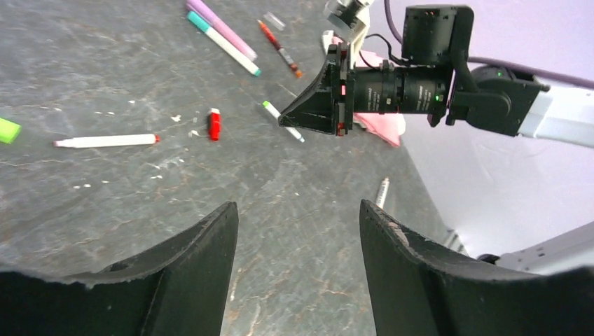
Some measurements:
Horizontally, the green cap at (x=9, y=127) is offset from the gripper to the left.
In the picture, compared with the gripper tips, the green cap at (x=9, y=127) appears higher.
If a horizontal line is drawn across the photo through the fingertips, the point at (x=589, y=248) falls below it.
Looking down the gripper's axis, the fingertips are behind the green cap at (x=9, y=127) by 3.3 in.
